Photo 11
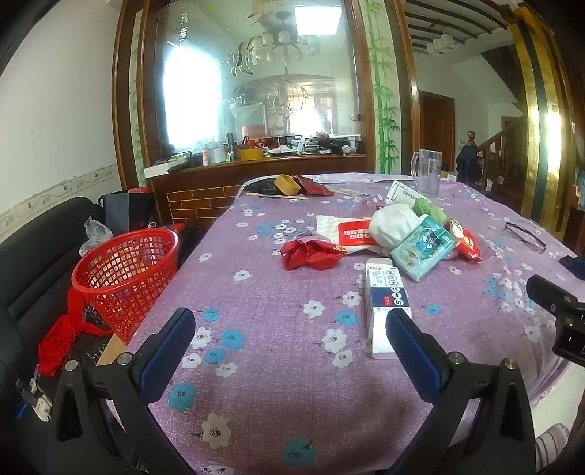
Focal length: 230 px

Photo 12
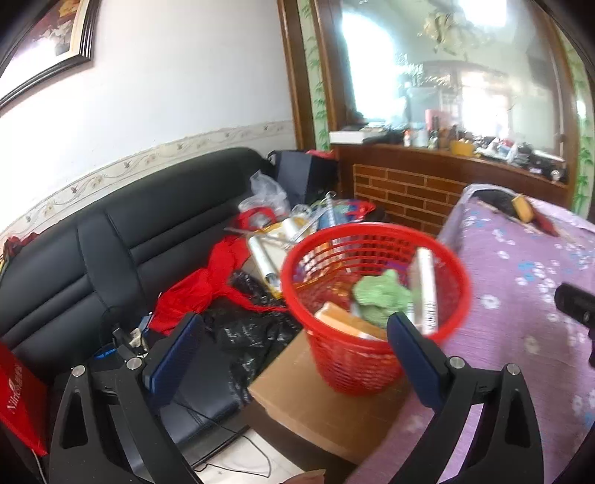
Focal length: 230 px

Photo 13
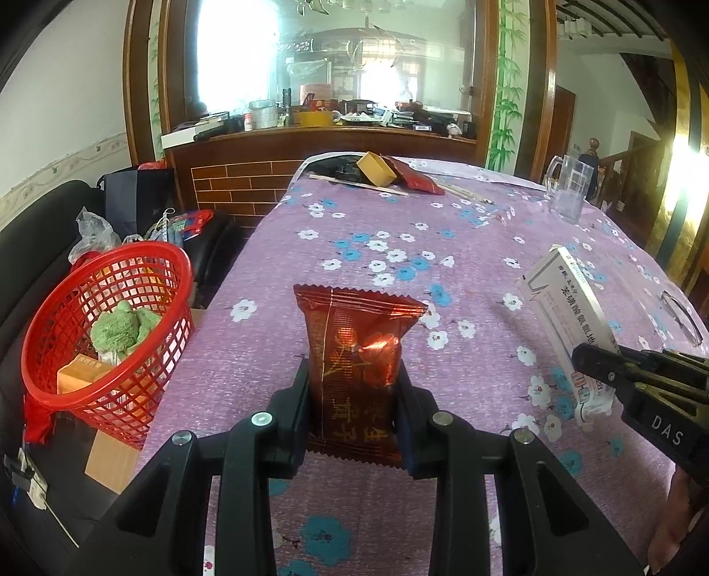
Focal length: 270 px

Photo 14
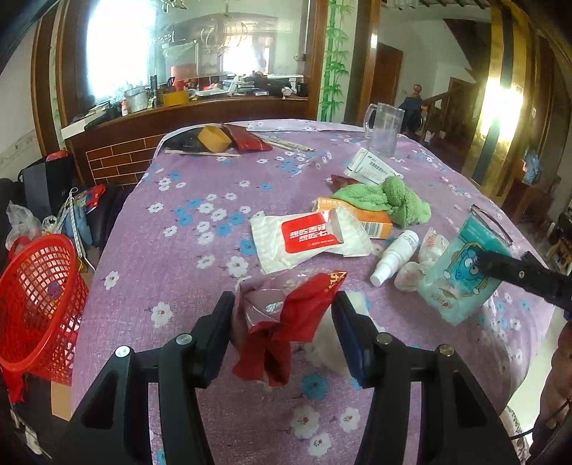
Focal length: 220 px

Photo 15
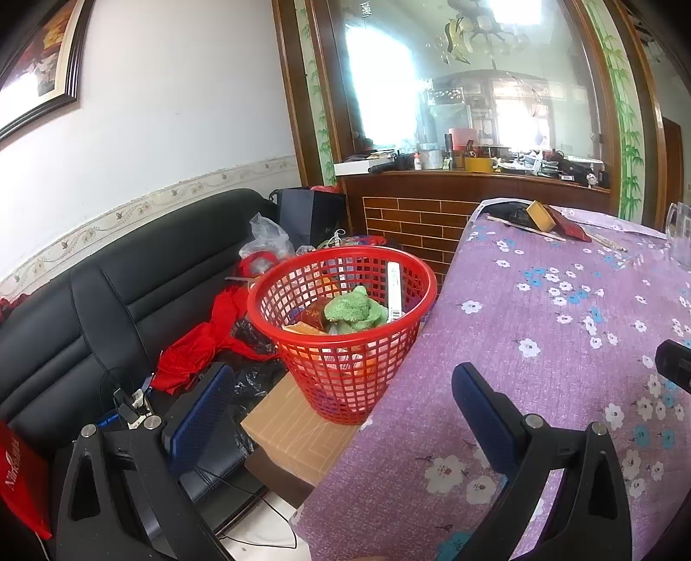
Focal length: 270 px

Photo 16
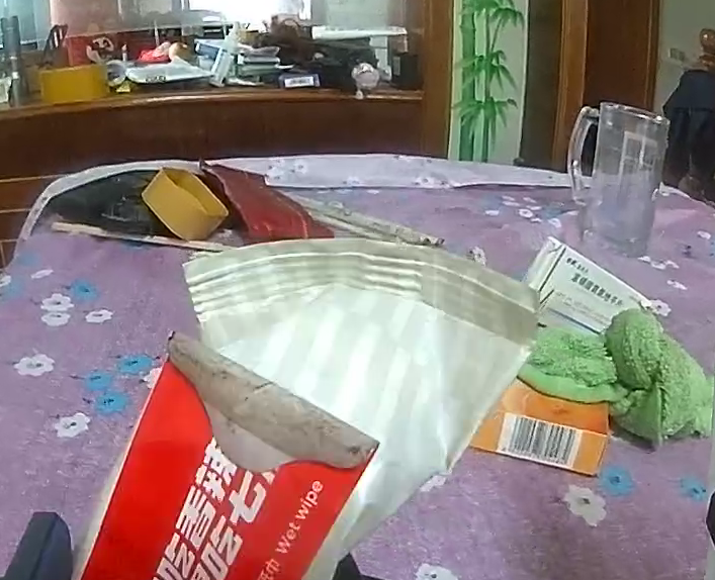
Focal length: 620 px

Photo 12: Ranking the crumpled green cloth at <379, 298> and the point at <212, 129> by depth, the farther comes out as the point at <212, 129>.
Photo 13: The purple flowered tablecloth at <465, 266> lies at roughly 27.3cm from the camera.
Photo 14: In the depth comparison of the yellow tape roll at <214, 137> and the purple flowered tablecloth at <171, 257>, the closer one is the purple flowered tablecloth.
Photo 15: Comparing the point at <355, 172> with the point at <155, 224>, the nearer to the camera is the point at <155, 224>.
